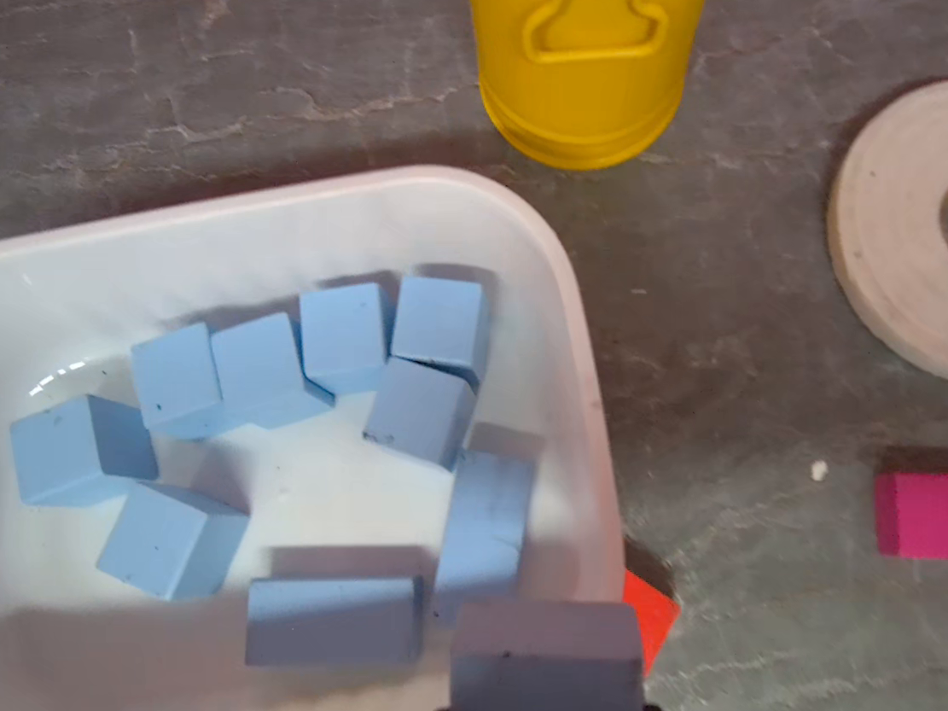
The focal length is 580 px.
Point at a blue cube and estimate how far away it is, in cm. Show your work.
Position in the image: (422, 408)
Opposite edges: (376, 396), (468, 428)
Span in the image = √((468 - 376)² + (428 - 396)²) = 97 px
Physical span ≈ 3.4 cm
Depth = focal length × physical span / span in the image = 580 × 3.4 / 97 = 20.3 cm
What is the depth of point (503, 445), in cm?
23.1
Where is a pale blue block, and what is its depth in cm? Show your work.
Position in the image: (320, 621)
Opposite edges: (248, 623), (420, 621)
Span in the image = √((420 - 248)² + (623 - 621)²) = 172 px
Physical span ≈ 6.2 cm
Depth = focal length × physical span / span in the image = 580 × 6.2 / 172 = 20.9 cm
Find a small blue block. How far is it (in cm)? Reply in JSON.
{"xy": [178, 533], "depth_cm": 19.6}
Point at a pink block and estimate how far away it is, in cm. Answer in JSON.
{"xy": [940, 515], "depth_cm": 20.8}
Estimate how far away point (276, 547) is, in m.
0.224
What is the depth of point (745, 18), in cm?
26.2
